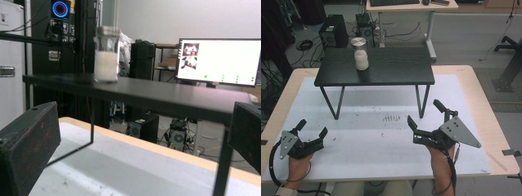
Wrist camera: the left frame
Between the jar seen at (107, 54) and the monitor seen at (219, 61), the nearer to the camera turns out to be the jar.
By my estimate, point (198, 114) is two hundred one millimetres from the camera.
In this image, the depth of point (86, 95) is roughly two hundred eighty-two millimetres.
Point (69, 26) appears at a camera distance of two thousand ninety millimetres.
Relative to the camera, point (228, 12) sits at a depth of two thousand six hundred fifty-five millimetres.
Checking point (246, 26) against point (138, 148), the one with less depth is point (138, 148).
